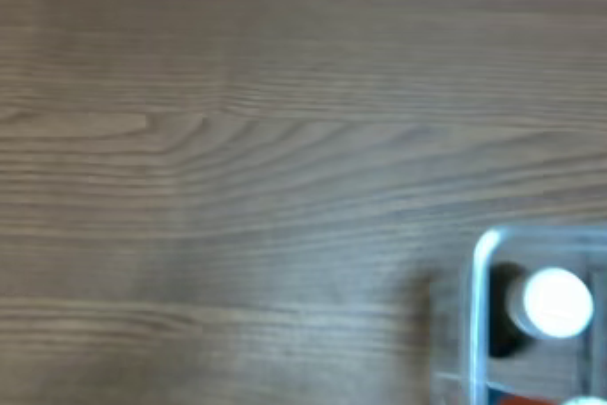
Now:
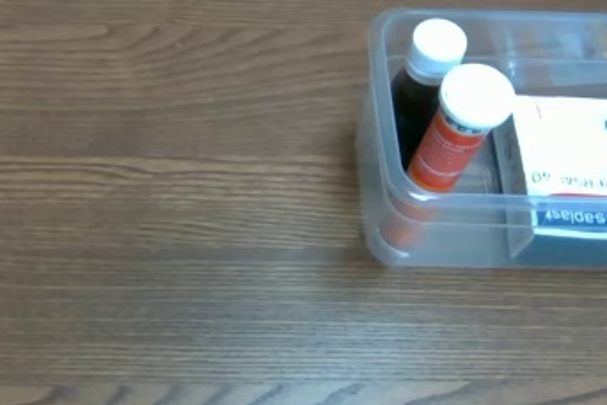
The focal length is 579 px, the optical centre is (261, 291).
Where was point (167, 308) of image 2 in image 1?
out of view
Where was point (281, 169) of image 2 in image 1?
[344, 322]
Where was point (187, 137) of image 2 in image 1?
[241, 278]
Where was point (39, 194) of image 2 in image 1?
[83, 348]
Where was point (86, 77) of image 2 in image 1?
[125, 191]
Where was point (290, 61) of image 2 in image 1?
[363, 170]
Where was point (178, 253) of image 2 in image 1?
out of view
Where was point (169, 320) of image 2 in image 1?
out of view
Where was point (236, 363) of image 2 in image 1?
out of view
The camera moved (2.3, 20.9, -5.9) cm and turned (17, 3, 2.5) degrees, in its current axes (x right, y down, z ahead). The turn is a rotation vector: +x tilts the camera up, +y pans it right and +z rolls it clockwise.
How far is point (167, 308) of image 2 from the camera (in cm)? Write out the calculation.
Match in image 1: out of view, so can't triangulate
Estimated depth: about 36.1 cm
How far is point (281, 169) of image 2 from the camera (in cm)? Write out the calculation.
Match in image 1: (344, 322)
Lens distortion: small
With the camera's turn undone = (344, 322) rotated by (-17, -3, -2.5) degrees = (322, 498)
Disparity in y = 498 - 169 = 329 px
Pixels from centre = 498 - 291 = 207 px
Depth = (focal length * move down - pixels from centre * move ahead) / disparity = (579 * 20.9 - 207 * (-5.9)) / 329 = (12101.1 - (-1221.3)) / 329 = 13322.4 / 329 = 40.5 cm
